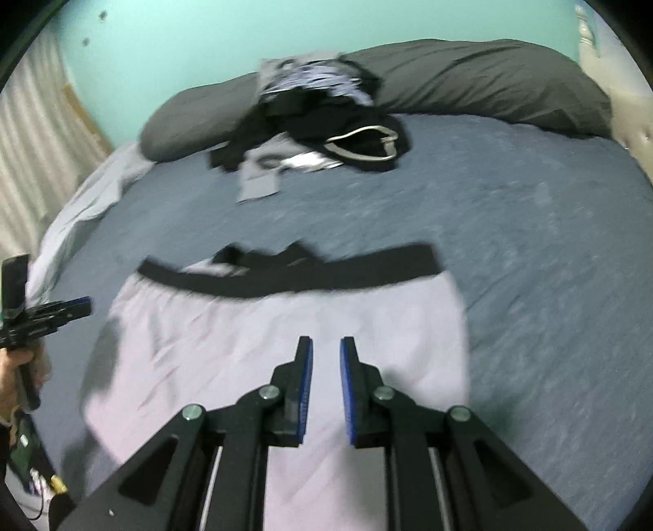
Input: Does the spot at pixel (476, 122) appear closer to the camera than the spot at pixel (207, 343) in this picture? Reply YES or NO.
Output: NO
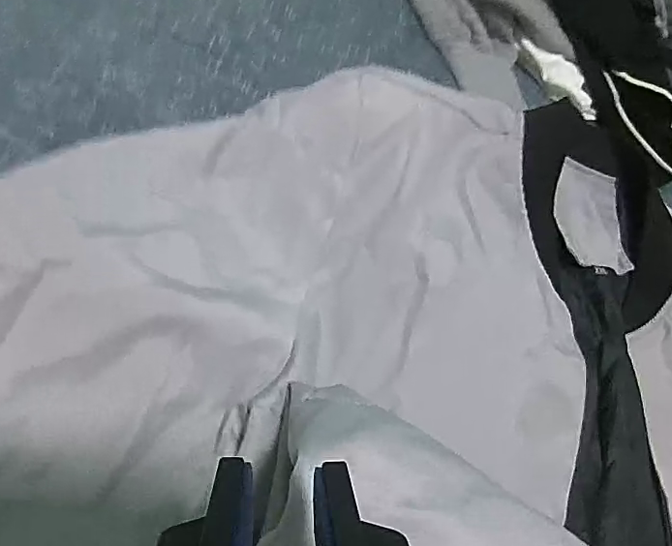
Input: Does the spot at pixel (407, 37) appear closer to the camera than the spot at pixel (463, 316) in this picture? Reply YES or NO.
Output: NO
